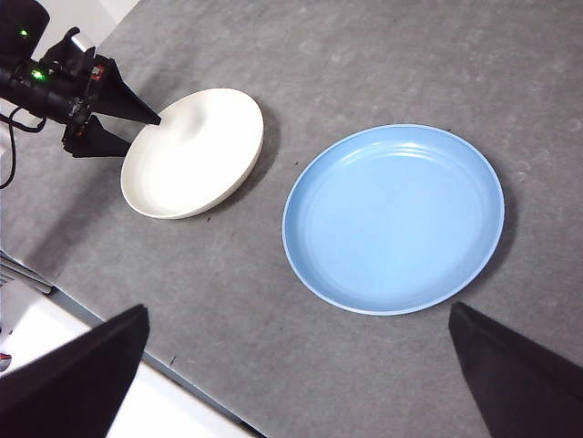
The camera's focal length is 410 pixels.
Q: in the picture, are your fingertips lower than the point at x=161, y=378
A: No
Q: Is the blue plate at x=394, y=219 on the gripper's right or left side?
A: Right
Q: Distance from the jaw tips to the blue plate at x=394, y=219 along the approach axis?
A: 0.26 m
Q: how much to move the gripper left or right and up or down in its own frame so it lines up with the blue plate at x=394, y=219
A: 0.09 m right and 0.07 m down
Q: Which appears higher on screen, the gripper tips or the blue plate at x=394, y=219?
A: The blue plate at x=394, y=219
